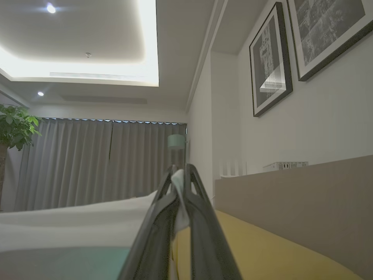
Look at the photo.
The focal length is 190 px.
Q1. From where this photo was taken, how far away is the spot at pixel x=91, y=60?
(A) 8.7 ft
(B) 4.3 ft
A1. A

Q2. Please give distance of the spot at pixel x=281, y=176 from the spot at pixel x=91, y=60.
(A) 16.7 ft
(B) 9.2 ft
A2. B

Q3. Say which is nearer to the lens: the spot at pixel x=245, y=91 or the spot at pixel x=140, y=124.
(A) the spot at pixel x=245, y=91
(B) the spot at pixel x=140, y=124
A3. A

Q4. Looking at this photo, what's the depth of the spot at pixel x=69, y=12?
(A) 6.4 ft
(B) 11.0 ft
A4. A

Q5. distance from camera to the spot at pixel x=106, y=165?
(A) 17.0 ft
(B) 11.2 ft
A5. B

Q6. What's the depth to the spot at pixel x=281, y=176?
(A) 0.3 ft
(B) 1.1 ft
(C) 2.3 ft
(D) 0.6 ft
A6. C

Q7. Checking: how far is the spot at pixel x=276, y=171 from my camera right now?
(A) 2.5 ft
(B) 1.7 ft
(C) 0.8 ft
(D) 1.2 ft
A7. A

